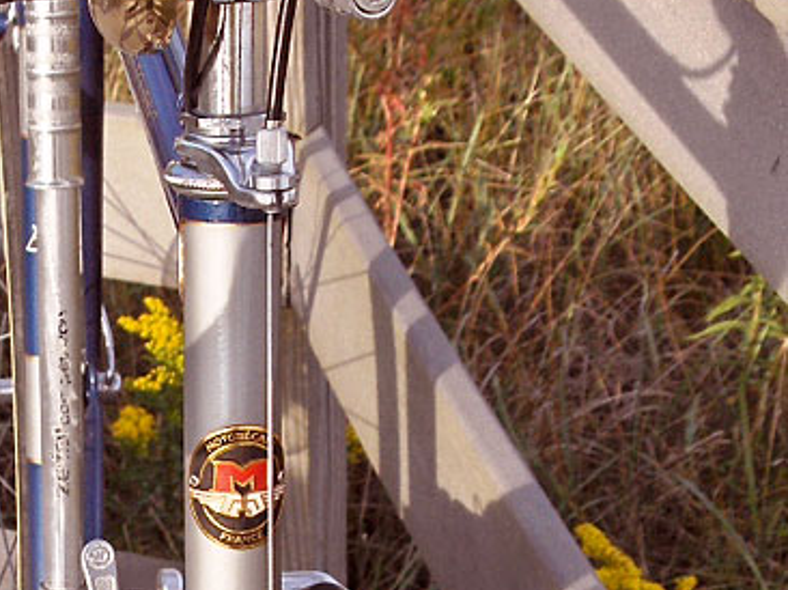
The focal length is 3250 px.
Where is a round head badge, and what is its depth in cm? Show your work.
Position in the image: (235, 485)
Edges: (235, 548), (237, 425)
Size in pixels = √((237 − 235)² + (548 − 425)²) = 123 px
Real size ≈ 4.9 cm
Depth = focal length × real size / size in pixels = 3250 × 4.9 / 123 = 129.5 cm
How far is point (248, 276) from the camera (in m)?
1.270
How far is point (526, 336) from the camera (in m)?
2.785
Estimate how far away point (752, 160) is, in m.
1.464
